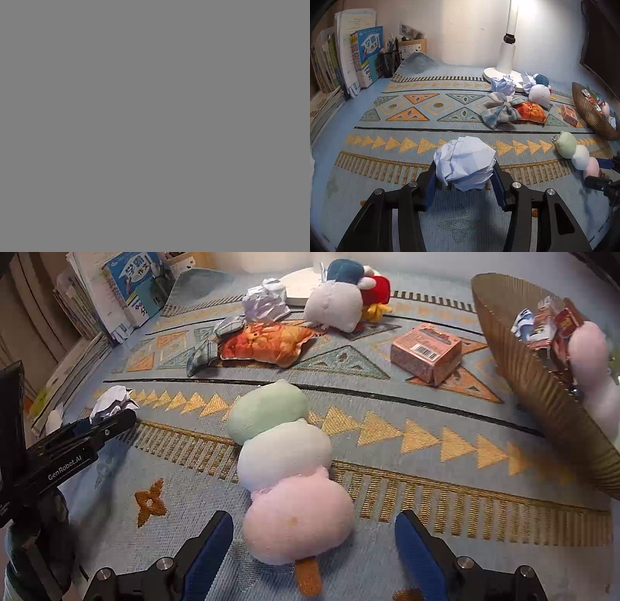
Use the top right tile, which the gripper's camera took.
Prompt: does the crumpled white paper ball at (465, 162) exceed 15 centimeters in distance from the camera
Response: no

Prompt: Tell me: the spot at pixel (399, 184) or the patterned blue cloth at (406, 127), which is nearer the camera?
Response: the spot at pixel (399, 184)

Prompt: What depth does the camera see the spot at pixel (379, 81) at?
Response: approx. 32.9 centimeters

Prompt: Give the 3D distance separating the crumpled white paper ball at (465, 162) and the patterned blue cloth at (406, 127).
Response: approx. 13.4 centimeters

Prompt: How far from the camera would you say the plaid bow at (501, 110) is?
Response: approx. 18.5 centimeters

